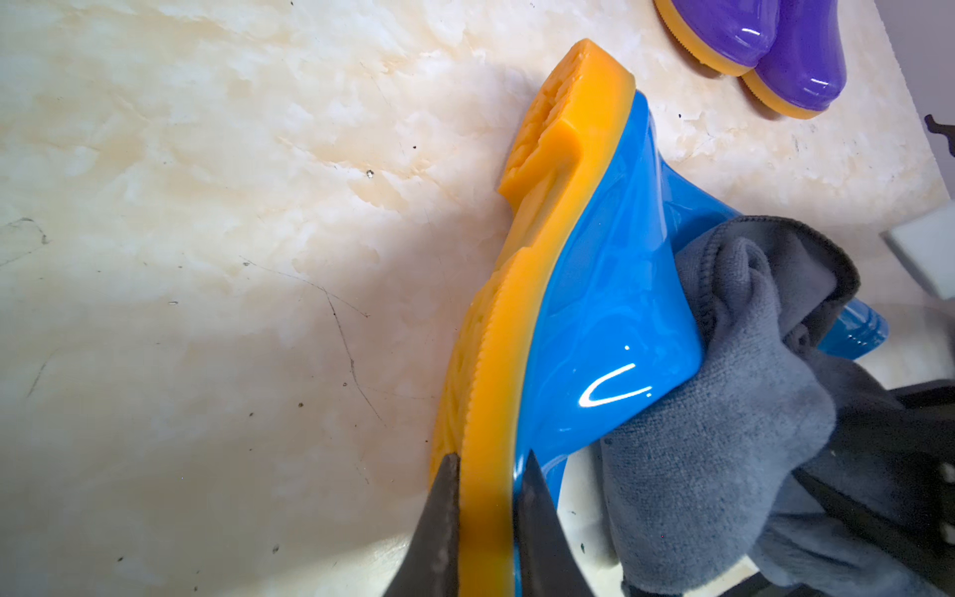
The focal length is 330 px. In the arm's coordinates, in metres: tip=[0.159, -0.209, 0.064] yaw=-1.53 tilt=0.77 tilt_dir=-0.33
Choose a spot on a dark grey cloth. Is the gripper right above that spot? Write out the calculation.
Dark grey cloth: pixel (723, 414)
Where the gripper would land: (480, 476)
Error right in the image ≈ 0.095 m
Error up in the image ≈ 0.012 m
Image right, in the arm's axes = (cos(yaw), sin(yaw)) = (cos(-1.53), sin(-1.53)) = (0.041, -0.999)
Image up, in the arm's axes = (-sin(yaw), cos(yaw)) = (0.999, 0.041)
Move = error right × image right + error up × image up = 0.095 × (0.041, -0.999) + 0.012 × (0.999, 0.041) = (0.016, -0.094) m
Goal = tip + move = (0.159, -0.209) + (0.016, -0.094) = (0.175, -0.303) m
Length of the move = √(0.016² + (-0.094)²) = 0.095 m
Lined up (within 0.02 m)? 0.095 ≥ 0.02, so no
